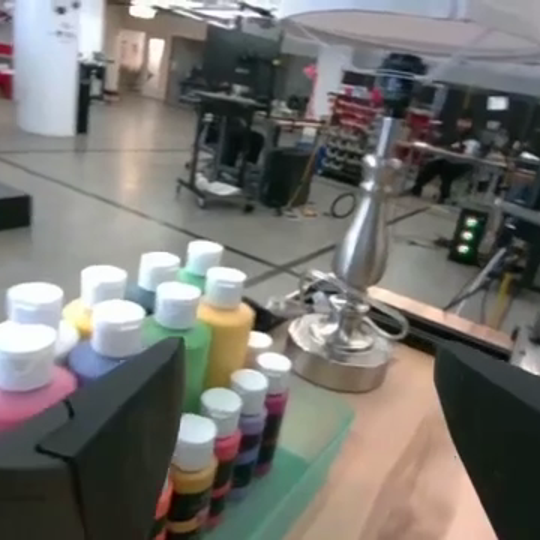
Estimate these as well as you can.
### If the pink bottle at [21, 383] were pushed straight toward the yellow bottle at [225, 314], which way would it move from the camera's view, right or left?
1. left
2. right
2.

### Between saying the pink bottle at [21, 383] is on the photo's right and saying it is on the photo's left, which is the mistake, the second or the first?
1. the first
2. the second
1.

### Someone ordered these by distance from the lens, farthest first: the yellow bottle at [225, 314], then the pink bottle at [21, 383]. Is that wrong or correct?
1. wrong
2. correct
2.

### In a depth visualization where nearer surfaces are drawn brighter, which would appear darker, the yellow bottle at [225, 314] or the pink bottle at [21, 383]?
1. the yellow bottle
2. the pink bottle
1.

